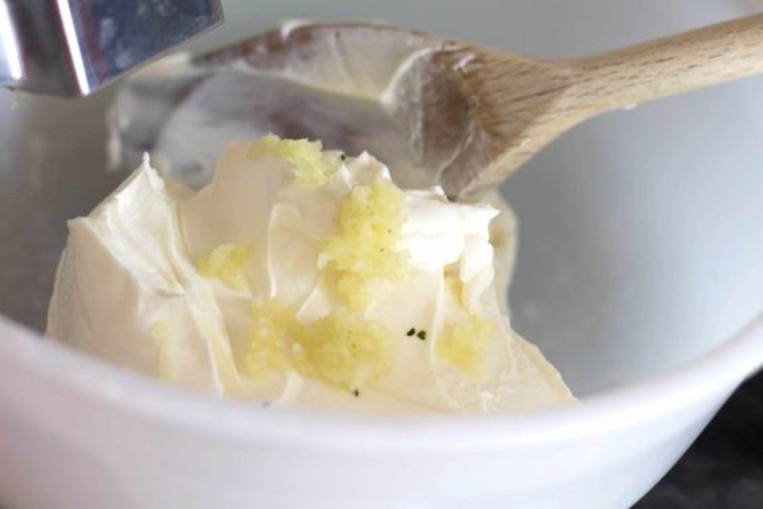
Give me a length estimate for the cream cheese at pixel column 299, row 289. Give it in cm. 11.5 cm
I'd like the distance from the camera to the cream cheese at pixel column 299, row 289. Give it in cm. 41.4 cm
